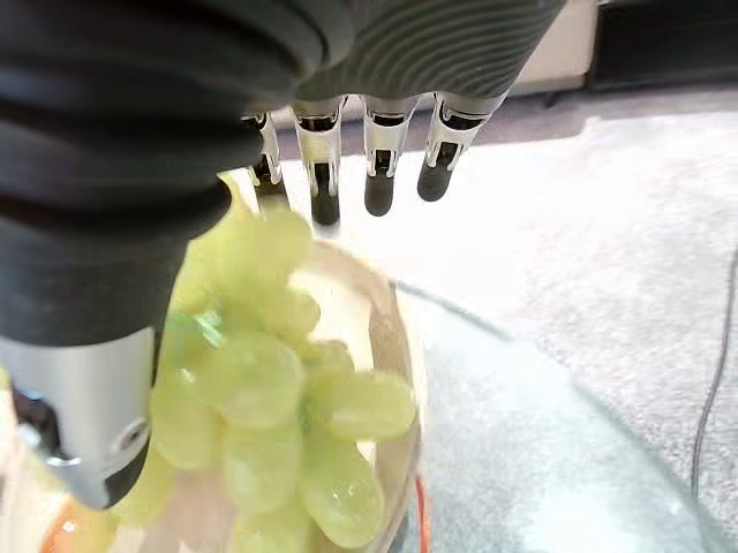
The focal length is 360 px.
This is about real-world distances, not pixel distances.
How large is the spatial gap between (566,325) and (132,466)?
66.0 cm

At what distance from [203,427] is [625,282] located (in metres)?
0.729

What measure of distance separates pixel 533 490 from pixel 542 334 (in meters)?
0.241

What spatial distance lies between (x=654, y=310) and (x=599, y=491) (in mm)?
308

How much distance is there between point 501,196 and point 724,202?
0.393m

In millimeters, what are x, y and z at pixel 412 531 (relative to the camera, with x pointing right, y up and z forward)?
(81, -310, 482)

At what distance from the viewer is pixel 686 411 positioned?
479 mm

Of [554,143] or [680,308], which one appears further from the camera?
[554,143]

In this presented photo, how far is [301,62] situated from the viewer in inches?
2.49

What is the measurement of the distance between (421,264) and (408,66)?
0.691 meters

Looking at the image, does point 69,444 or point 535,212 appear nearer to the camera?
point 69,444

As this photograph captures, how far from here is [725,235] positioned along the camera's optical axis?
628 mm

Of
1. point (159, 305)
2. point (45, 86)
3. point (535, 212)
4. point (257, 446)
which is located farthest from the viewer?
point (535, 212)

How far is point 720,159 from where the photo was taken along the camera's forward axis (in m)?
0.738

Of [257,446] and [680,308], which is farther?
[680,308]

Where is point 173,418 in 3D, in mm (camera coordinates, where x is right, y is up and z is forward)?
(-50, -35, 103)

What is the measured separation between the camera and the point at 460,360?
607 mm

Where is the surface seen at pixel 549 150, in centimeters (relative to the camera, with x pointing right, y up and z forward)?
(48.5, 35.6, 89.4)

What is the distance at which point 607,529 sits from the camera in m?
0.425

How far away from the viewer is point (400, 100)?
117 mm

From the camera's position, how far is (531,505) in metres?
0.460

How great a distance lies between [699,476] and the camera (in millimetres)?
433

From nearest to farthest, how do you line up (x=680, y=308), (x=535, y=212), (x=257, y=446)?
1. (x=257, y=446)
2. (x=680, y=308)
3. (x=535, y=212)
